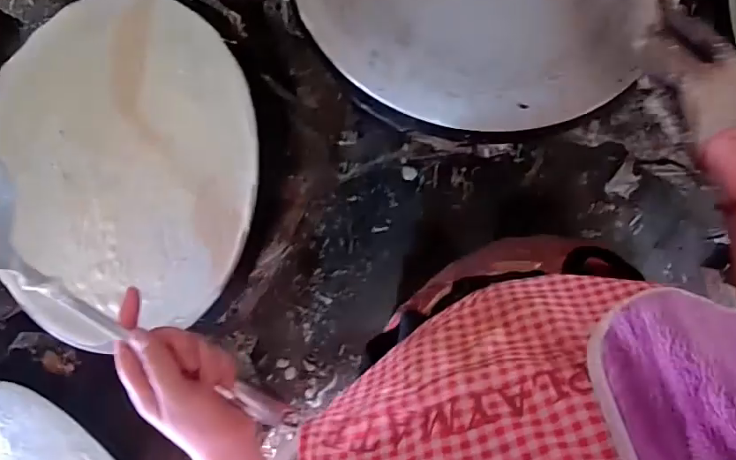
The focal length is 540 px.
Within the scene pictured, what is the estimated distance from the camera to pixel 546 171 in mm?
1237

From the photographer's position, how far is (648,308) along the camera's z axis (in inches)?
9.46

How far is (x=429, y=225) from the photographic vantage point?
51.78 inches

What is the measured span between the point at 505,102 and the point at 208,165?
27.9cm

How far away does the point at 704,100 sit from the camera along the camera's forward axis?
0.349m

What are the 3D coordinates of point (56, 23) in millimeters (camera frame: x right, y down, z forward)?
(-361, -225, 509)

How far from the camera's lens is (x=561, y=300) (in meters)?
0.319

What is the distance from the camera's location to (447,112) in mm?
470

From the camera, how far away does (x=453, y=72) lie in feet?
1.512

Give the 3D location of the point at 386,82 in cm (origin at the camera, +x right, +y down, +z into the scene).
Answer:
(1.5, -13.2, 47.3)

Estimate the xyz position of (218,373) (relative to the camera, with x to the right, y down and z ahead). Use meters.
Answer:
(-0.115, 0.107, 0.390)

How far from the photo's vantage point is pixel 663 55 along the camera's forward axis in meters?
0.367

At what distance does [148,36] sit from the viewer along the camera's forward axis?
0.495 meters
